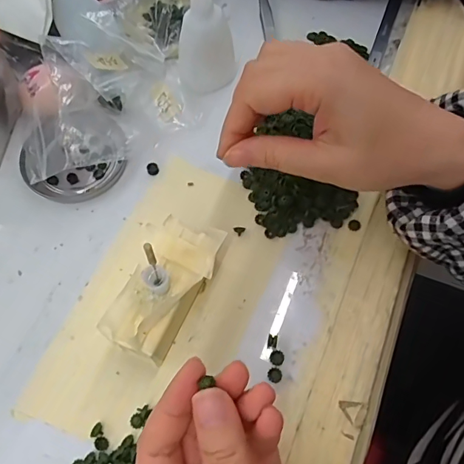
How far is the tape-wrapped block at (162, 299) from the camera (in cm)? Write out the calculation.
Edges: (223, 230), (157, 365)
True size ≈ 9.3 cm
Apparent size = sqrt((223 - 157)^2 + (365 - 230)^2) = 150 px
Focal length ≈ 430 px
Depth = focal length * true size / apparent size = 430 * 9.3 / 150 = 26.7 cm
